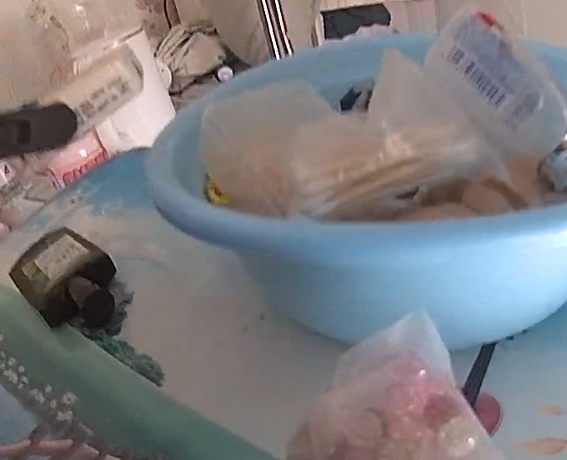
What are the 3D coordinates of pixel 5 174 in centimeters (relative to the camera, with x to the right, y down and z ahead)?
(-52.5, -13.3, 86.9)

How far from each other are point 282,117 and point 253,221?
0.077 meters

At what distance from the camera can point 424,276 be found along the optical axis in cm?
17.0

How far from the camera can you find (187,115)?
0.284 metres

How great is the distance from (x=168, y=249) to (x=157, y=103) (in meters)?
0.523

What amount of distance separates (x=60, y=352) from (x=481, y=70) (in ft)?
0.909

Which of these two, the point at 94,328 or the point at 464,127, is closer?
the point at 464,127

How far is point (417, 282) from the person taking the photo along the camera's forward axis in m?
0.172

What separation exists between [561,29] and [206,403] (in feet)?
5.327

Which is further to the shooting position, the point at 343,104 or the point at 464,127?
the point at 343,104

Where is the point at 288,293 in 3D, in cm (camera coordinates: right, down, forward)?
(0.2, 2.8, 22.2)

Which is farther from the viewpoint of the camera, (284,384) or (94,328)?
(94,328)

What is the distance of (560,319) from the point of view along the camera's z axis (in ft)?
0.724

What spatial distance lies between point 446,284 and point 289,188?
66 mm

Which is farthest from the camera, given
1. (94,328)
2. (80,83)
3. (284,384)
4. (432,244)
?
(94,328)

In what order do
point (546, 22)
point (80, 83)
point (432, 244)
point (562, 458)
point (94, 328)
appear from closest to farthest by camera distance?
point (432, 244) → point (562, 458) → point (80, 83) → point (94, 328) → point (546, 22)

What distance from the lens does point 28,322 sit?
33.4cm

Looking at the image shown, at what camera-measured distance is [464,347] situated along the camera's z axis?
209 mm

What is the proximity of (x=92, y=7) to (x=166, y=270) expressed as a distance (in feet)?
3.255

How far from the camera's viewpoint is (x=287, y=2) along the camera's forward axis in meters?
0.987

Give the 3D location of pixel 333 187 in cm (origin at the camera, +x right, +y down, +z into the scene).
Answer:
(1.7, -1.5, 17.9)

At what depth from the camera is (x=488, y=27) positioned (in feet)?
0.595

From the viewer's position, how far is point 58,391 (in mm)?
266
